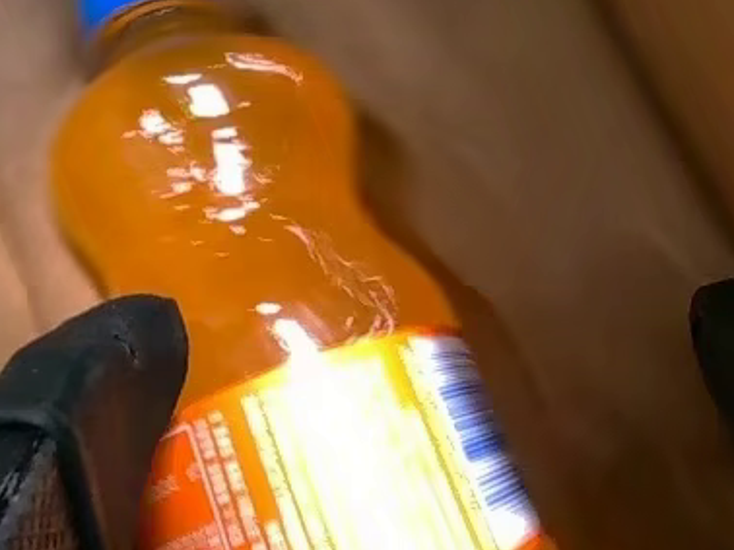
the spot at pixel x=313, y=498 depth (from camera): 9.8 cm
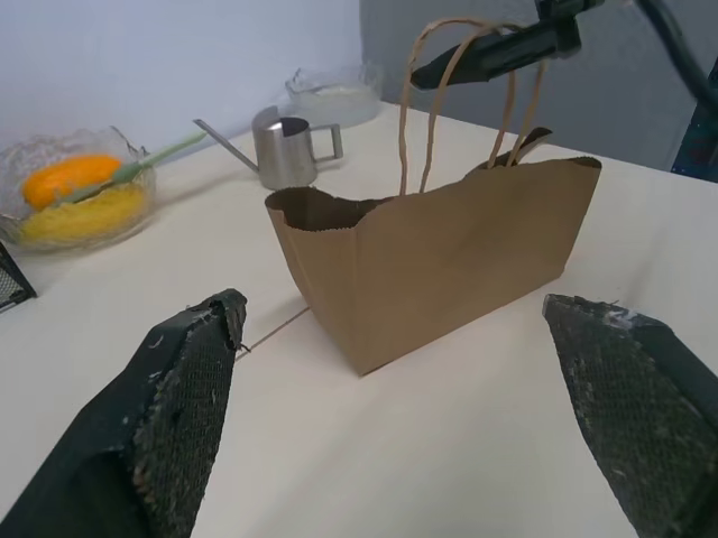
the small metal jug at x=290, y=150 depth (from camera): 53.3 cm
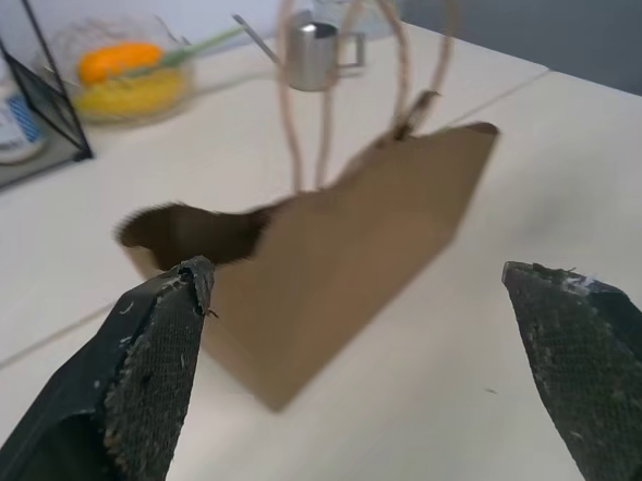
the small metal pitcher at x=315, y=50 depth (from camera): 55.6 cm
